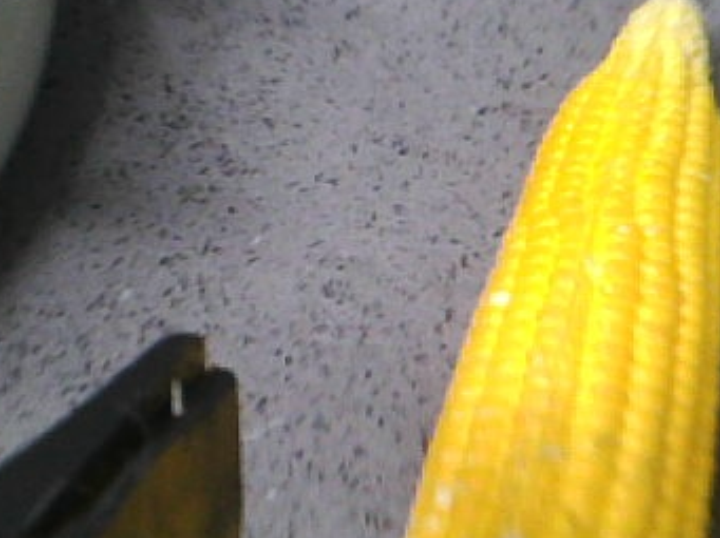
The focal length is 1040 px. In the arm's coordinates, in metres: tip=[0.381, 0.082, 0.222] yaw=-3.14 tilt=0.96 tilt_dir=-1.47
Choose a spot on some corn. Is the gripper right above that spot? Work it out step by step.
Corn: pixel (581, 376)
Spot straight below the gripper: (582, 525)
Error right in the image ≈ 0.001 m
Error up in the image ≈ 0.025 m
Image right, in the arm's axes = (cos(yaw), sin(yaw)) = (cos(-3.14), sin(-3.14)) = (-1.000, -0.002)
Image up, in the arm's axes = (-sin(yaw), cos(yaw)) = (0.002, -1.000)
Move = error right × image right + error up × image up = 0.001 × (-1.000, -0.002) + 0.025 × (0.002, -1.000) = (-0.001, -0.025) m
Target = tip + move = (0.381, 0.082) + (-0.001, -0.025) = (0.380, 0.057) m
Length of the move = √((-0.001)² + (-0.025)²) = 0.025 m
Lined up (within 0.02 m)? 0.025 ≥ 0.02, so no
